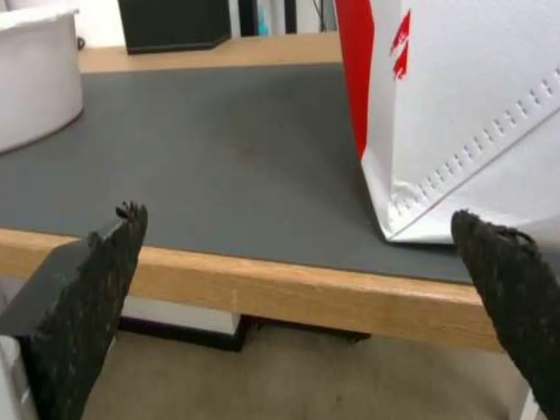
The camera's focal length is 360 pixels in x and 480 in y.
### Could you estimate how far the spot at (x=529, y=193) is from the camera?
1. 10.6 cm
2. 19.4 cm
2

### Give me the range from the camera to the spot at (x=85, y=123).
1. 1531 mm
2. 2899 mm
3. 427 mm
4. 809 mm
3

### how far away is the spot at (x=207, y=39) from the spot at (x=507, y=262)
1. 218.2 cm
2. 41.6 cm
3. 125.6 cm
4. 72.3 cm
4

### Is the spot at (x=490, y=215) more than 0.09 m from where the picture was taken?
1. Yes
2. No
1

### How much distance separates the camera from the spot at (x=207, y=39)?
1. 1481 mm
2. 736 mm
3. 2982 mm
2

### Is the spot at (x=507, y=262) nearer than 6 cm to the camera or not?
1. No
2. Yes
1

